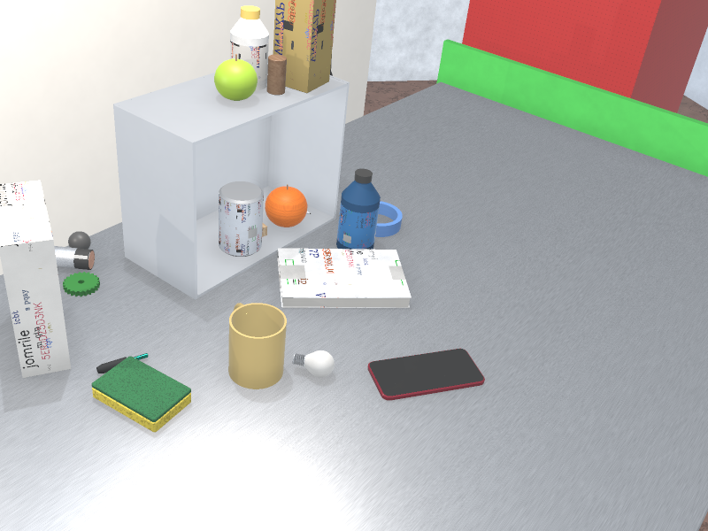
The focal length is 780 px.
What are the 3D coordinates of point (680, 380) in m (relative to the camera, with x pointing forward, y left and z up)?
(1.178, -0.494, -0.175)

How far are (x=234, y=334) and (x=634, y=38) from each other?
143.7 centimetres

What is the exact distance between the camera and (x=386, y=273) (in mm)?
1299

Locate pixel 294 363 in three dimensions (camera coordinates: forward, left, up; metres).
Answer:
(1.099, 0.084, -0.138)

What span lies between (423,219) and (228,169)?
38.2 centimetres

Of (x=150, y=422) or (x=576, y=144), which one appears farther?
(x=576, y=144)

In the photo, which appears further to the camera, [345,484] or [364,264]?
[364,264]

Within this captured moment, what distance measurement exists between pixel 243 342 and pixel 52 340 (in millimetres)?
253

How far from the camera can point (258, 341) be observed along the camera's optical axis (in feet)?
3.357

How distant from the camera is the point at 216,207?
1.438 m

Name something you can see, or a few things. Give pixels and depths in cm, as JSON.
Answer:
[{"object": "can", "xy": [240, 219], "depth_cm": 127.8}, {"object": "phone", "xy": [425, 373], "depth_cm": 112.0}, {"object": "book", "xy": [342, 279], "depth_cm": 127.4}, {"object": "sponge", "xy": [142, 393], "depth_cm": 100.8}]

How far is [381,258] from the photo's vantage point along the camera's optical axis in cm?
133.6

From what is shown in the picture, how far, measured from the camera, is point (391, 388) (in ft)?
3.572

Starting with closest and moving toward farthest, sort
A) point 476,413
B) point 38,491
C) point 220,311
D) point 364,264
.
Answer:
point 38,491 < point 476,413 < point 220,311 < point 364,264

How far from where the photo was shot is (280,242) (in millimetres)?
1376

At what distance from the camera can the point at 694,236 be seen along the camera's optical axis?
1554 mm

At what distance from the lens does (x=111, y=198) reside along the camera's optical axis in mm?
1690

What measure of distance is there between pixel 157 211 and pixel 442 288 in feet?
1.591
